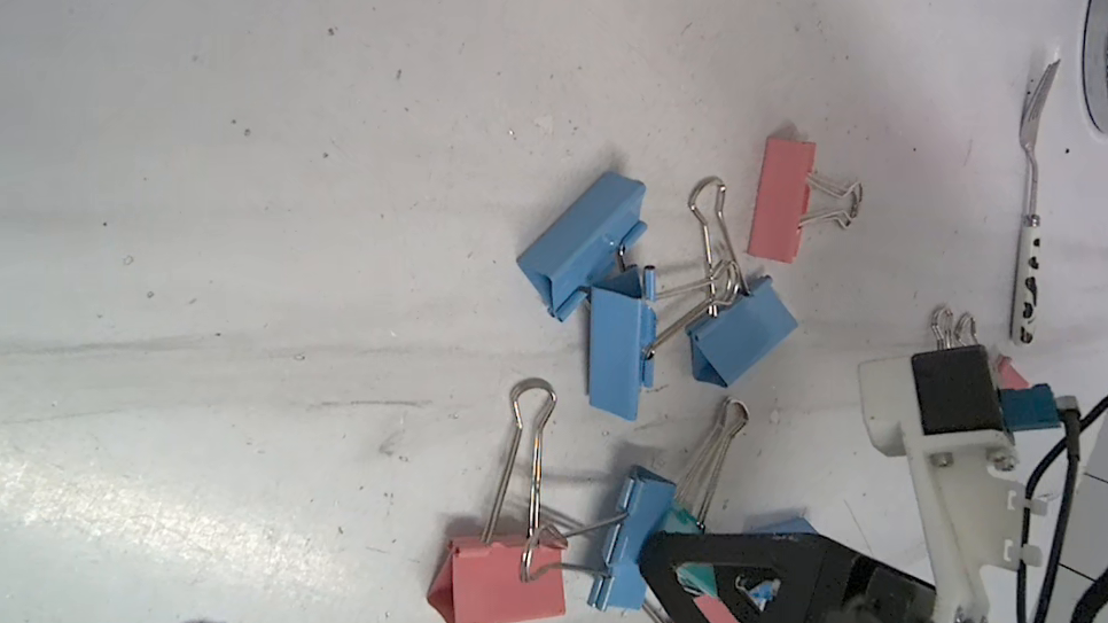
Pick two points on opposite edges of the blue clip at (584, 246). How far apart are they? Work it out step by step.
Actual size ≈ 5.4 cm
Edges: (538, 293), (645, 188)
Size in pixels = √((645 - 538)² + (293 - 188)²) = 150 px
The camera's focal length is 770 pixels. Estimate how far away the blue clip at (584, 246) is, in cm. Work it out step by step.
Distance = focal length × actual size / size in pixels = 770 × 5.4 / 150 = 27.7 cm
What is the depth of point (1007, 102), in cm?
47.3
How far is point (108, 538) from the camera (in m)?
0.213
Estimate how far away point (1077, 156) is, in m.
0.548
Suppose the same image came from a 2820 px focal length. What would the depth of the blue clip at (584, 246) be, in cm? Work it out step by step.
Distance = focal length × actual size / size in pixels = 2820 × 5.4 / 150 = 101.5 cm
